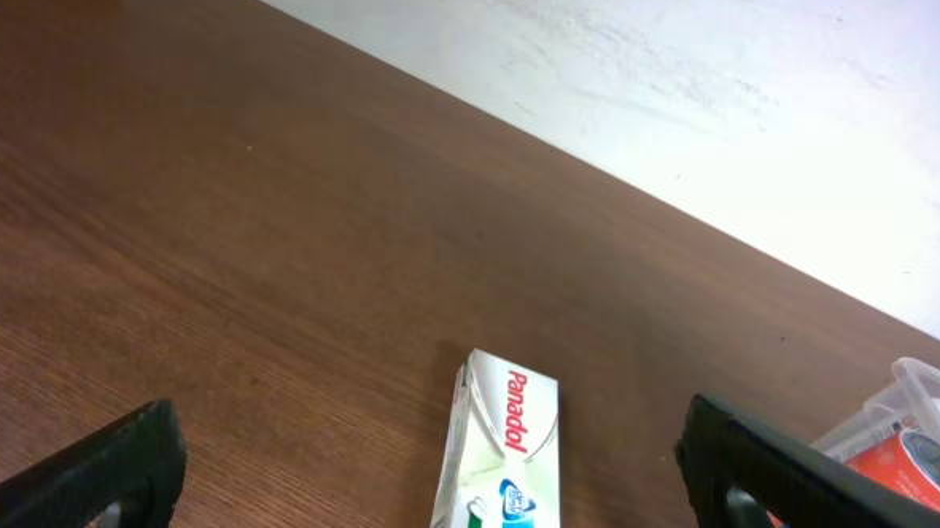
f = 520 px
Am I, at my fingertips, closer than 300 mm to the box near (497, 490)?
Answer:
yes
